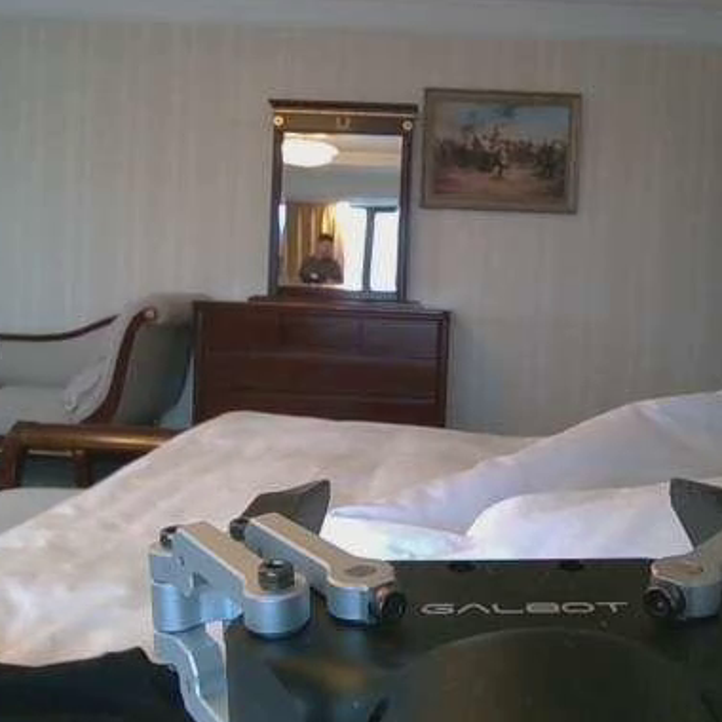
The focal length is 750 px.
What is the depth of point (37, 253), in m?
3.654
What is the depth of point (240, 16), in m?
3.619
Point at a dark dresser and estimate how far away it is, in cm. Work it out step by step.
Position in the image: (325, 360)
Edge pixels: (196, 359), (447, 363)
Size in the image = sqrt((447 - 196)^2 + (363 - 359)^2) = 251 px
Physical size: about 108.4 cm
Depth = focal length * physical size / size in the image = 750 * 108.4 / 251 = 323.9 cm
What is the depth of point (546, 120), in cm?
365.4
